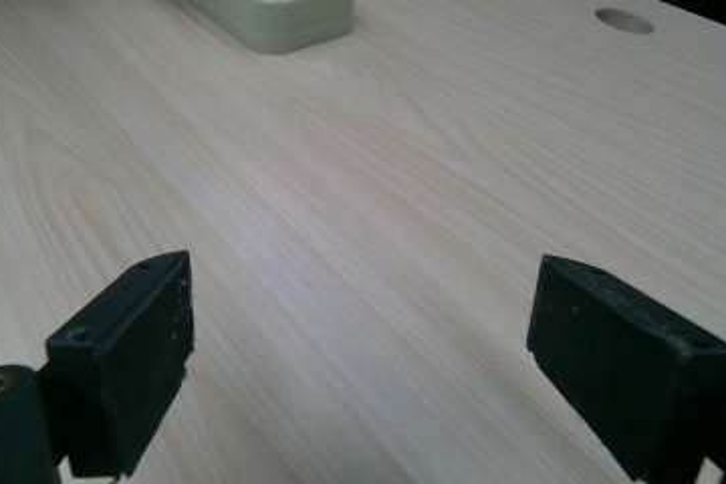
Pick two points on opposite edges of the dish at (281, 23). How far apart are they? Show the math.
Physical span ~ 8.9 cm
Edge pixels: (220, 27), (353, 27)
Apparent span = 353 - 220 = 133 px
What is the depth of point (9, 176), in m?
0.192
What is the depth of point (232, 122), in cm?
22.8
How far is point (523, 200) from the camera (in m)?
0.208
